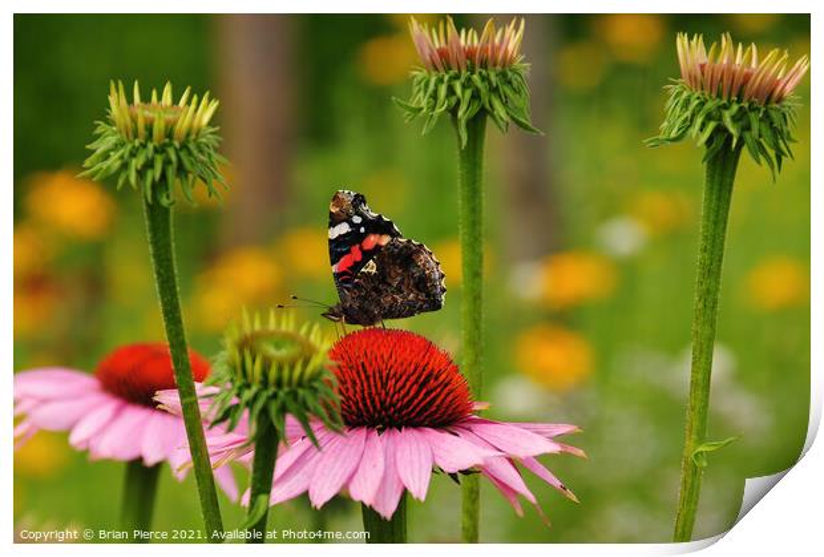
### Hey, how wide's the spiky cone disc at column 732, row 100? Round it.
around 0.03 metres

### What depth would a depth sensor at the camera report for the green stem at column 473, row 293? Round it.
around 0.44 metres

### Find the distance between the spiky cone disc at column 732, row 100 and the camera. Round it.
around 0.43 metres

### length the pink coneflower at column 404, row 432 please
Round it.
around 0.10 metres

